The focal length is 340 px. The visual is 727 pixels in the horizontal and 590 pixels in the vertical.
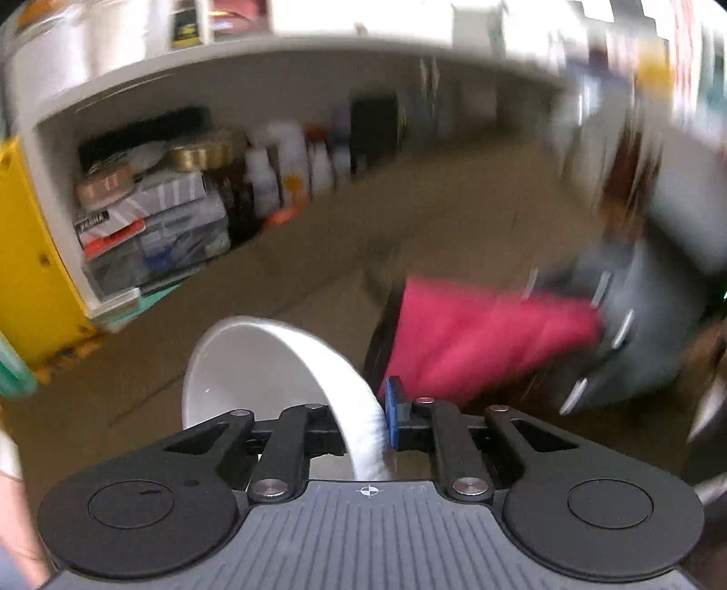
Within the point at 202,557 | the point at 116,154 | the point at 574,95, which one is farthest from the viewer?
the point at 574,95

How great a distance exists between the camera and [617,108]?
437mm

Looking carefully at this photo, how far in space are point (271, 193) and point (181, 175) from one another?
0.151 m

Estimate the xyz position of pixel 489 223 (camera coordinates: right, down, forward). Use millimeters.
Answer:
(147, -105, 395)

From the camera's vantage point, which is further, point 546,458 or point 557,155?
point 557,155

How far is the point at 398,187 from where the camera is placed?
0.391m

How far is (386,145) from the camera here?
0.409 meters

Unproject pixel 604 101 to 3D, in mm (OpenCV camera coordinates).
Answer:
(457, -402, 453)

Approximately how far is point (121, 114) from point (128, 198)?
16.4 cm

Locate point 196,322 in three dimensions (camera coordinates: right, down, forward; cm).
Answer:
(-14.7, 1.2, 26.0)

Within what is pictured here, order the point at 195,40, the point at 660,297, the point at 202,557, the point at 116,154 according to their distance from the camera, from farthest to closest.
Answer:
1. the point at 116,154
2. the point at 195,40
3. the point at 660,297
4. the point at 202,557

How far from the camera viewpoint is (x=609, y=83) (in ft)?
1.480

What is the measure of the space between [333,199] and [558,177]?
40.9cm

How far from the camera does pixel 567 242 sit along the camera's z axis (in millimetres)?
404

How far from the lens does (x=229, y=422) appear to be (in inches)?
3.52

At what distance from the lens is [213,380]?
174 millimetres

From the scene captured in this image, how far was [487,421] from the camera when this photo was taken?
95 millimetres

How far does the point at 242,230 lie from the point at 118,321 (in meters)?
0.165

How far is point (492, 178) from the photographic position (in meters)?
0.443

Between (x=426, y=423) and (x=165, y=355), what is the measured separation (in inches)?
8.86

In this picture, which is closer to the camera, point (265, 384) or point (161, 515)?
point (161, 515)

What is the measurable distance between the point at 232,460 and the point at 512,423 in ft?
0.248
